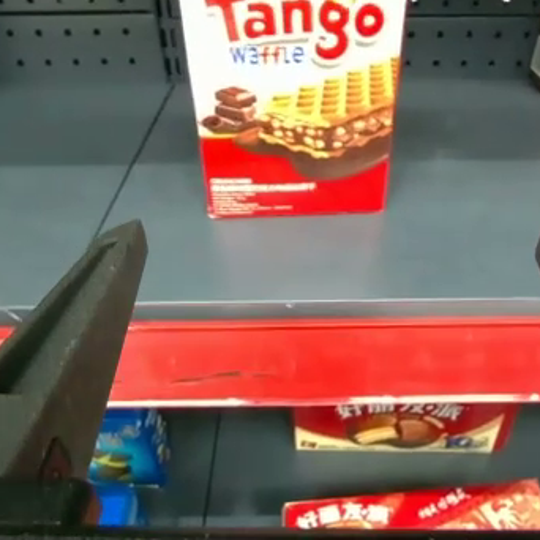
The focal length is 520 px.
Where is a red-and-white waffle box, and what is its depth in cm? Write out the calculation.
Pixel: (291, 87)
Endpoints: (193, 94), (397, 94)
Size in the image = 397 − 193 = 204 px
True size ≈ 9.3 cm
Depth = focal length × true size / size in the image = 520 × 9.3 / 204 = 23.7 cm
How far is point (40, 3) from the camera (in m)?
0.41
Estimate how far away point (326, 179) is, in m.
0.26
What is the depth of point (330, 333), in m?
0.22
